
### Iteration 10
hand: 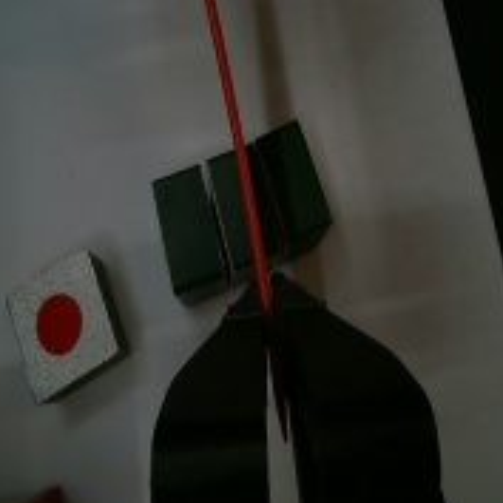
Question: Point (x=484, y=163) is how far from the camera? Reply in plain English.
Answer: 19.3 cm, roughly.

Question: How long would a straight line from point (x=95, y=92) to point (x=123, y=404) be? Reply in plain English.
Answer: Approximately 10.4 cm.


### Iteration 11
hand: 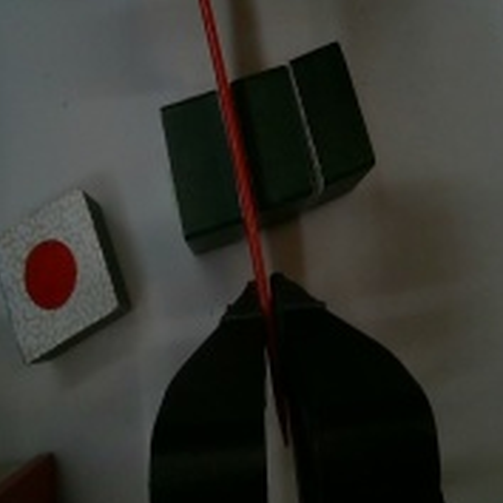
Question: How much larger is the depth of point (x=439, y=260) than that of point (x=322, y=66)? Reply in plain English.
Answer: Depth difference is 2.3 cm.

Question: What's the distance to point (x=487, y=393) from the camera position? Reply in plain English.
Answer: About 15.7 cm.

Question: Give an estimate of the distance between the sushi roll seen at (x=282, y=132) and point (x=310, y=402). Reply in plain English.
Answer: About 7.0 cm, straight-line.

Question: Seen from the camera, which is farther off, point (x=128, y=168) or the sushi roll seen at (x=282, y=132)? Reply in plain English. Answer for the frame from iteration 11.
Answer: Point (x=128, y=168) is further.

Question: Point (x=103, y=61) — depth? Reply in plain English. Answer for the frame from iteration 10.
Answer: 20.0 cm from the camera.

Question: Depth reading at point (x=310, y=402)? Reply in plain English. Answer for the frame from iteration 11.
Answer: I'd estimate 8.7 cm.

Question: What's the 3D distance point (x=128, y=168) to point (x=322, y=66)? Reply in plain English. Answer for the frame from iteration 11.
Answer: Roughly 7.6 cm in a straight line.

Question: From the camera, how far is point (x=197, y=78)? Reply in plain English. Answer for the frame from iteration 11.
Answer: Its depth is about 16.8 cm.

